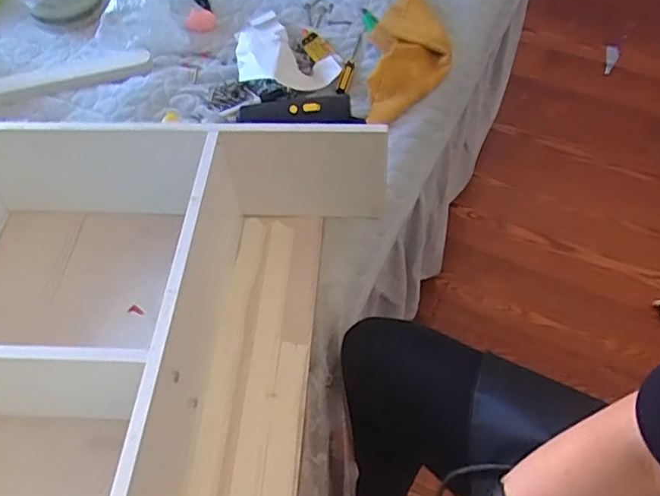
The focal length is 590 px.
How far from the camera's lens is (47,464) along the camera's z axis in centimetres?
58.7

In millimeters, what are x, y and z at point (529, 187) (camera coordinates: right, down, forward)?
(446, -134, 1292)

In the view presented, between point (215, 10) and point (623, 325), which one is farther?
point (623, 325)

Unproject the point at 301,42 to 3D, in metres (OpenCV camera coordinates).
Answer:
(-0.044, -0.323, 0.921)

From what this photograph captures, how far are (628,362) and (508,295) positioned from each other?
24.5 centimetres

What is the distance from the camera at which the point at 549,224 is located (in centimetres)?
125.0

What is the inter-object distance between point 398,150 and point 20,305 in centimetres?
50.6

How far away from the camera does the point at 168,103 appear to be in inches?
34.72

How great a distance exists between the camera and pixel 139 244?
747mm

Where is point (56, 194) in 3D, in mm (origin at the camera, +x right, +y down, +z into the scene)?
(-335, -66, 730)

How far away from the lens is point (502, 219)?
124.6cm

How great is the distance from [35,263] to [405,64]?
55.8cm

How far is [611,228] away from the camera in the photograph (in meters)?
1.246

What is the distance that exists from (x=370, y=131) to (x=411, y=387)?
26.8cm

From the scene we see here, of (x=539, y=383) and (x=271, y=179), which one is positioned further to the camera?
(x=271, y=179)

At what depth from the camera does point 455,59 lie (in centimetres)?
86.1

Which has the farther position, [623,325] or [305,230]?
[623,325]

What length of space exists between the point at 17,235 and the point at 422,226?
558 millimetres

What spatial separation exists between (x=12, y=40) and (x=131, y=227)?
0.474m

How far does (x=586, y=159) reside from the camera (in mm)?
1351

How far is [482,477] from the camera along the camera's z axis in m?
0.486

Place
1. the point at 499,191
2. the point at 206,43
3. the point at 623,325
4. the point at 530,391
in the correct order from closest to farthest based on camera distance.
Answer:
the point at 530,391 < the point at 206,43 < the point at 623,325 < the point at 499,191

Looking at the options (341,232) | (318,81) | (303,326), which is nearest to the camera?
(303,326)
